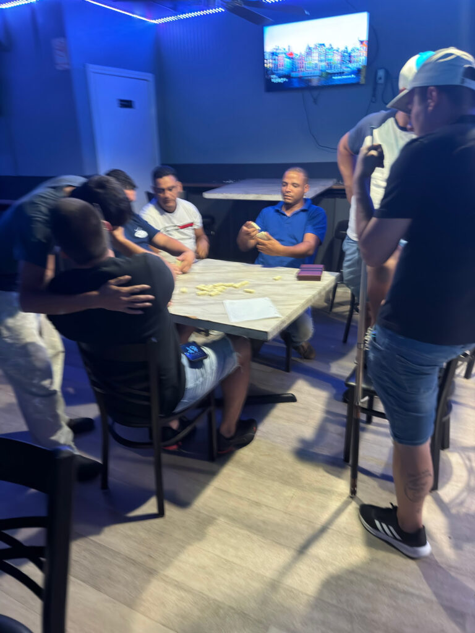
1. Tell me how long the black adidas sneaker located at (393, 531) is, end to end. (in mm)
Best guess, 302mm.
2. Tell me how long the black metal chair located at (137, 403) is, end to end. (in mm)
Best guess, 675mm.
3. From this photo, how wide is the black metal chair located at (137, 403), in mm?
Around 431mm, I'd say.
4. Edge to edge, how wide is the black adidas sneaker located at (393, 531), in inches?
Close to 5.2in.
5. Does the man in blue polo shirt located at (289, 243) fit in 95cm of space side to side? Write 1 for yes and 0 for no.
1
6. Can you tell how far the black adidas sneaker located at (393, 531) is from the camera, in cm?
Looks like 195.4cm.
